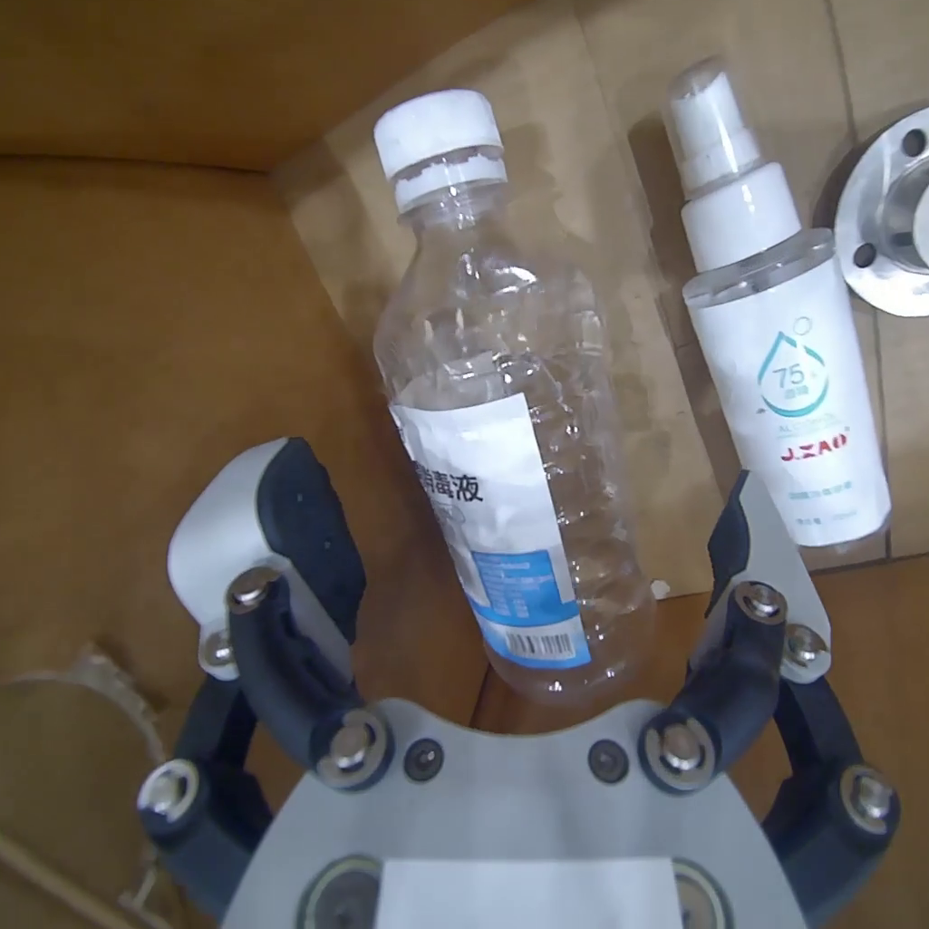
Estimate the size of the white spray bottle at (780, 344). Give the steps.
True size ~ 14.1 cm
Opposite edges: (699, 63), (838, 544)
Size in pixels = sqrt((838 - 699)**2 + (544 - 63)**2) = 501 px
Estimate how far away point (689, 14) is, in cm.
10.9
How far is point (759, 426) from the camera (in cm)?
12.7
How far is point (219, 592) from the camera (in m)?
0.077
